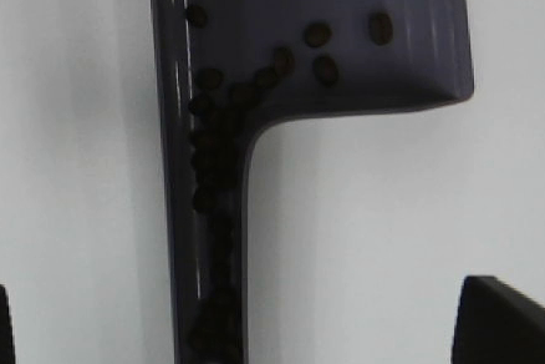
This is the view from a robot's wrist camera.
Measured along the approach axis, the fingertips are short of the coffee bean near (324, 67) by 11.8 centimeters.
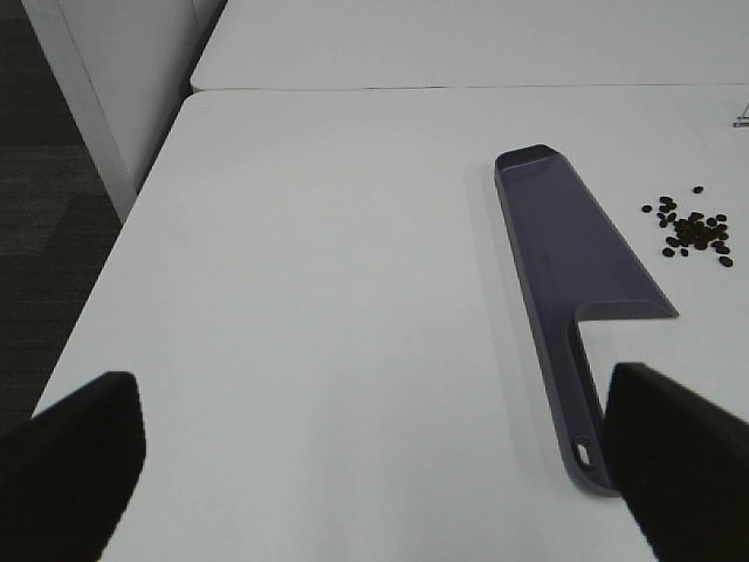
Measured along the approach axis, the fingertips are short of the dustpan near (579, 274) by 32.0 centimeters.
